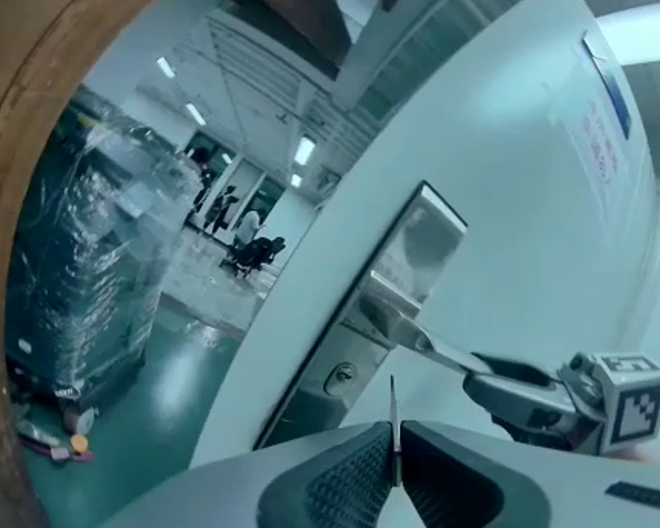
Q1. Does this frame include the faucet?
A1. no

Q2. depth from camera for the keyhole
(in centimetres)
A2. approx. 21 cm

